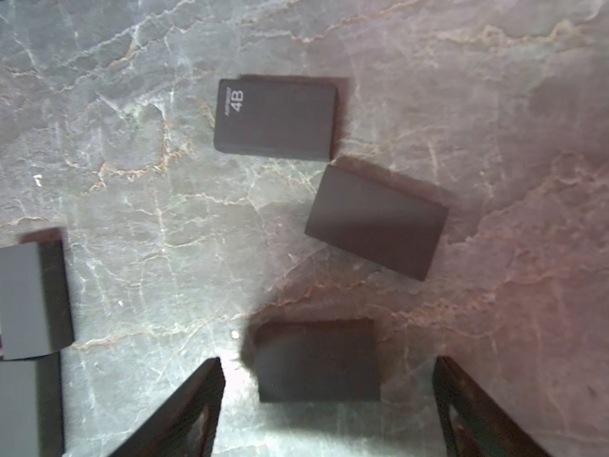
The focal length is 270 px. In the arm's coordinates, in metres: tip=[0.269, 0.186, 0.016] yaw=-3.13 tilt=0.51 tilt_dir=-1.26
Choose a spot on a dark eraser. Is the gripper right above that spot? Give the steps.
Dark eraser: pixel (316, 362)
Where the gripper would land: (329, 376)
Gap right in the image ≈ -0.005 m
Gap up in the image ≈ 0.005 m
Image right, in the arm's axes = (cos(yaw), sin(yaw)) = (cos(-3.13), sin(-3.13)) = (-1.000, -0.012)
Image up, in the arm's axes = (-sin(yaw), cos(yaw)) = (0.012, -1.000)
Move = gap right × image right + gap up × image up = -0.005 × (-1.000, -0.012) + 0.005 × (0.012, -1.000) = (0.005, -0.005) m
New position = tip + move = (0.269, 0.186) + (0.005, -0.005) = (0.274, 0.181) m
Distance to move = √(0.005² + (-0.005)²) = 0.007 m
Lined up (within 0.02 m)? 0.007 < 0.02, so yes
